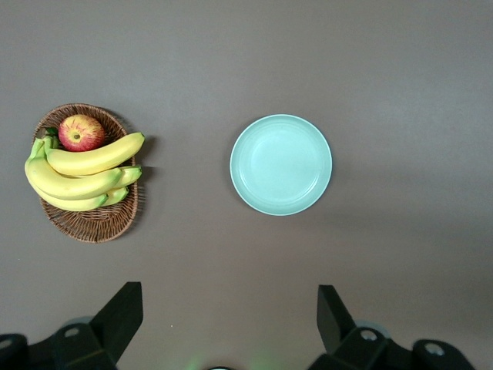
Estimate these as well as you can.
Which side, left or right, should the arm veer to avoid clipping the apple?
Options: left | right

right

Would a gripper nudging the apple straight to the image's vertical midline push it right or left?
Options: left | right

right

